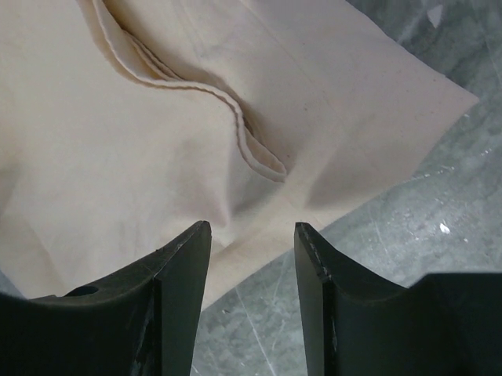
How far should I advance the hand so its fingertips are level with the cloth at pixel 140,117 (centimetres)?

11.2 cm

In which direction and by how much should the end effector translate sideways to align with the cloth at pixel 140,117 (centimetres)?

left: 8.4 cm

